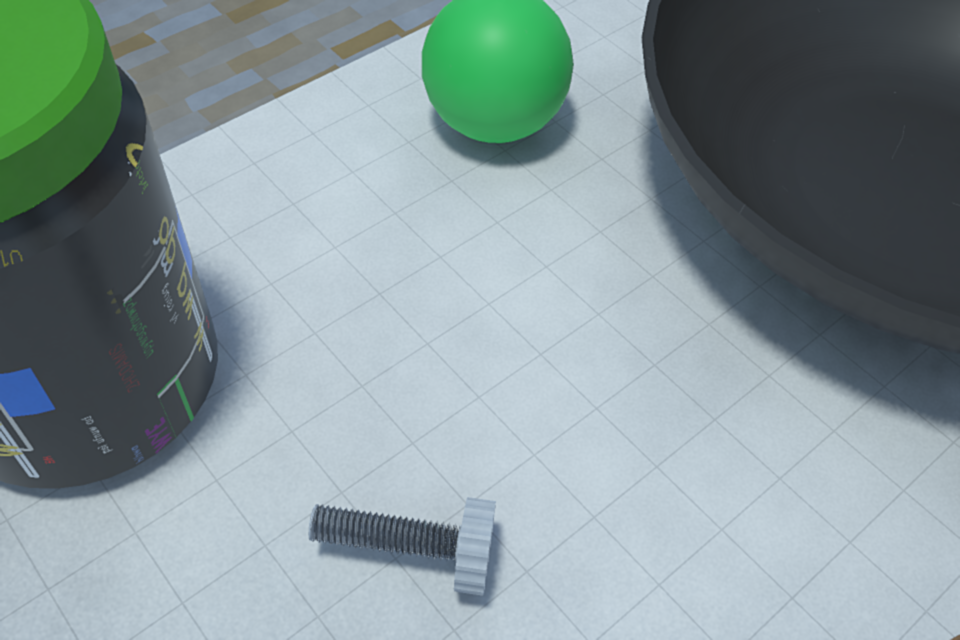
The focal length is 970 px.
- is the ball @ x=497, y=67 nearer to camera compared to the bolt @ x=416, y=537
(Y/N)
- N
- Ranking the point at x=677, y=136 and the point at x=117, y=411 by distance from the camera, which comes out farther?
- the point at x=677, y=136
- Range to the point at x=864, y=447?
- 22.9 cm
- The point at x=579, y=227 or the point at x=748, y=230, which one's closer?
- the point at x=748, y=230
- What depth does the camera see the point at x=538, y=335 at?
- 24.5 cm
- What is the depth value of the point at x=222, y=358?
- 23.8 cm
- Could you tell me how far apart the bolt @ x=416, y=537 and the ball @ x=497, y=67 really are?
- 12.4 cm
